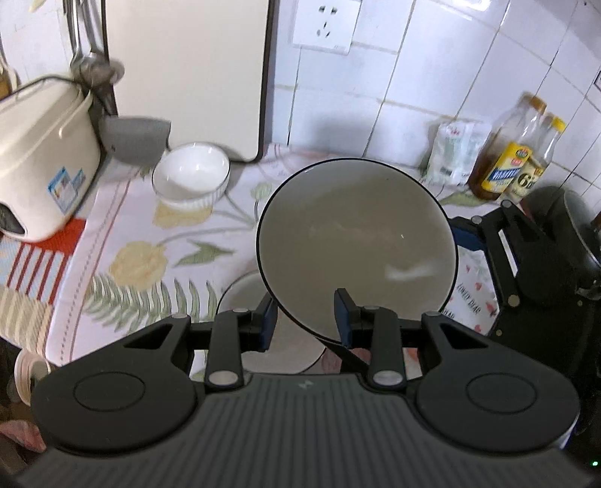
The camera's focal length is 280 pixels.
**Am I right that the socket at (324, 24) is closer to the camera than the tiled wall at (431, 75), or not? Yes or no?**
Yes.

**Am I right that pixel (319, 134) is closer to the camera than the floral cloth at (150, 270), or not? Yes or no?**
No.

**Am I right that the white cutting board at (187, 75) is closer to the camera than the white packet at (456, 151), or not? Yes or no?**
Yes.

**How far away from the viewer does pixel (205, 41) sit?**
About 313 millimeters.

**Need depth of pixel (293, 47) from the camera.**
About 358 millimeters.

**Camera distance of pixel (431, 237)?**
About 169 millimeters.

